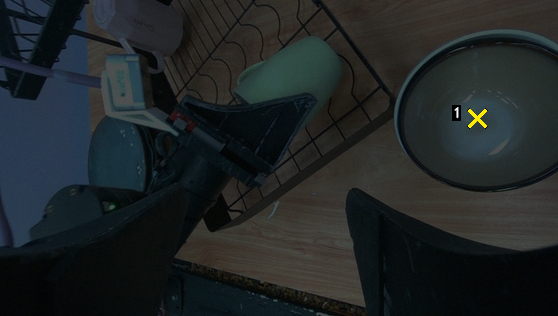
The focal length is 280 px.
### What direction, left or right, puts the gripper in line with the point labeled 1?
Right.

